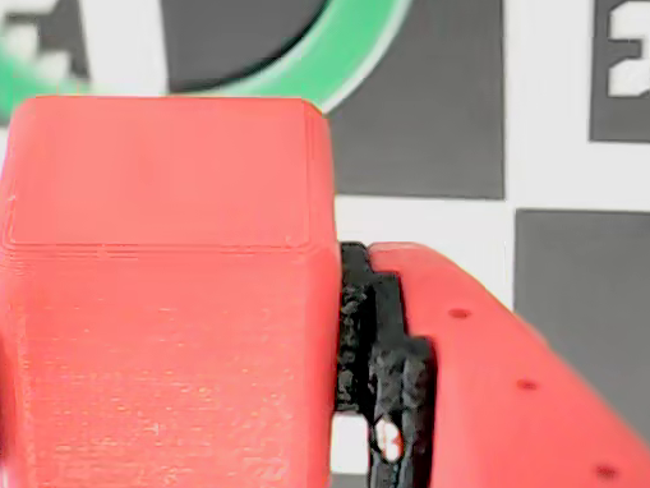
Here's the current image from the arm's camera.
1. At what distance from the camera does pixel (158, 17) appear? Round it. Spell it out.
Twenty-five centimetres.
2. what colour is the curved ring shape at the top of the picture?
it's green.
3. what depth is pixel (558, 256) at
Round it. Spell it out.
Twenty-six centimetres.
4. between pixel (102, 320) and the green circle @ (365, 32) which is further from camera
The green circle @ (365, 32).
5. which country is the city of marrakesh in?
marrakesh is in morocco.
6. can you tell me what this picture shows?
a close-up of a big red block-like object beside a red and black gripper part, with a black and white patterned surface and part of a green ring behind them.
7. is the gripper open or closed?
i can't tell for sure, since only part of the gripper is clearly visible, right next to the red block-like object.
